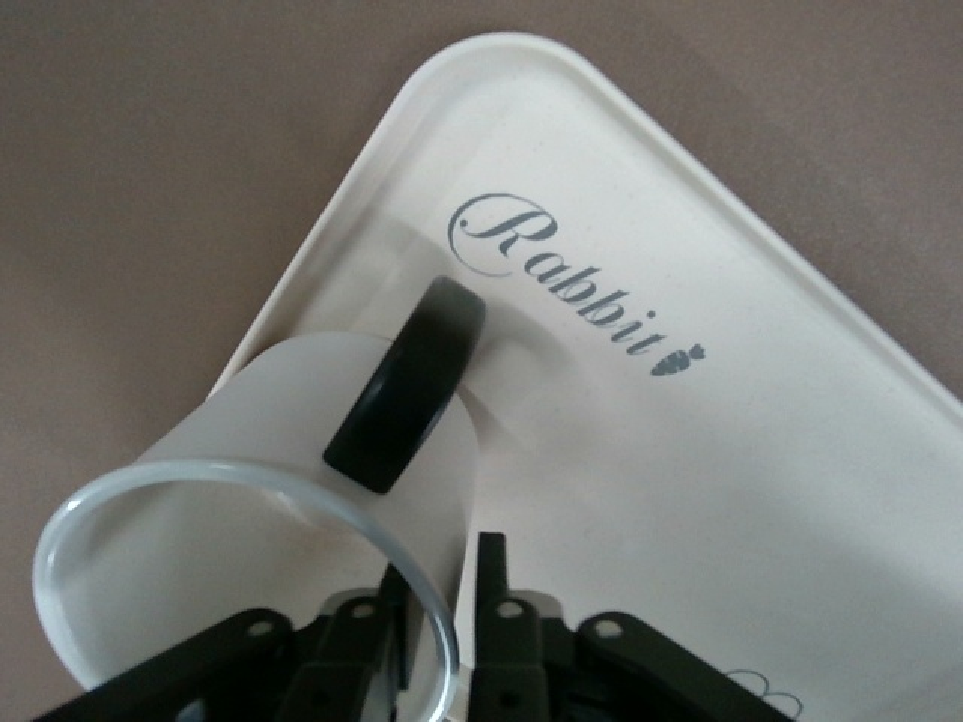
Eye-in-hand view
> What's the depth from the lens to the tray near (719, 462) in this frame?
8 in.
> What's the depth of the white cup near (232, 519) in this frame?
7 in.
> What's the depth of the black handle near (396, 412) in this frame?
5 in.
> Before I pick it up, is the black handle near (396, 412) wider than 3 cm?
No.
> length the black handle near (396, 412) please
2 in.
